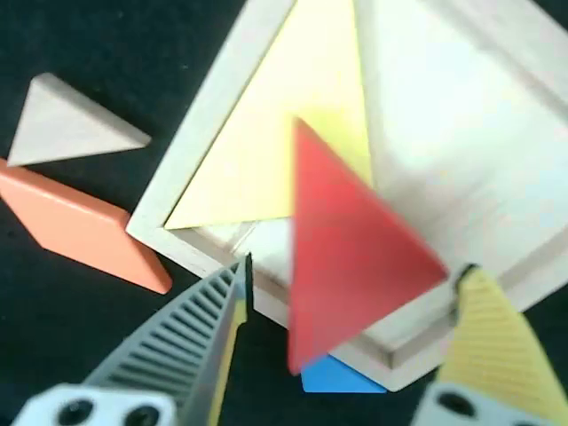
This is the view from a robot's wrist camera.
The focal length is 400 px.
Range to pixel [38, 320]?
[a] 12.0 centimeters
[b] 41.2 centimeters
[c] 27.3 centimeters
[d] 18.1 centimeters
[d] 18.1 centimeters
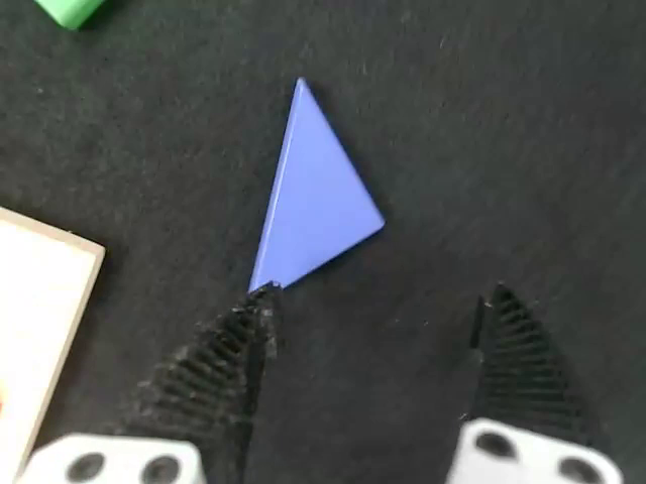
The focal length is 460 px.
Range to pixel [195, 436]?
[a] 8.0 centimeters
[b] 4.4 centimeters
[a] 8.0 centimeters
